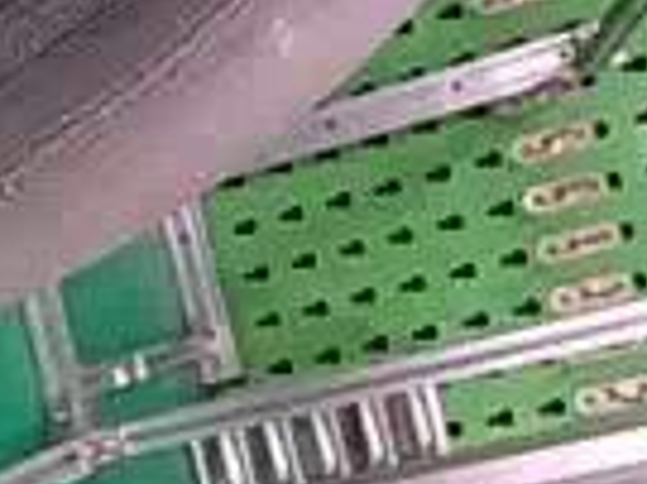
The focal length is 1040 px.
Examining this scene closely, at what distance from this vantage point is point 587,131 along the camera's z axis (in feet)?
3.45

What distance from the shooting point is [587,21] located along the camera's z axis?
3.431ft

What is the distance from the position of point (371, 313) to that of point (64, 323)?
0.47 metres

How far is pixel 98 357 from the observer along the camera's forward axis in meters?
0.74

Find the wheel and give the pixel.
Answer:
(103, 150)

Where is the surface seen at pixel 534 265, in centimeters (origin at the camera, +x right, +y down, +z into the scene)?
(19.9, 2.6, 105.1)

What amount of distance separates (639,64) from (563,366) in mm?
294

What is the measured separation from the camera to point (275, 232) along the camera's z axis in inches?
42.32

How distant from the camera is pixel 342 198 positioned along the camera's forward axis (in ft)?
3.53

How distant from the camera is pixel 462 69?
3.377 ft

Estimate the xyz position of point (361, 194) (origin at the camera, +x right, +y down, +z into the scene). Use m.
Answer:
(0.034, -0.046, 1.069)

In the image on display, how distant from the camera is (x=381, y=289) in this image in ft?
3.49

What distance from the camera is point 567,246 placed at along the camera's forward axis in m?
1.05

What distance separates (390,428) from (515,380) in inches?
7.90
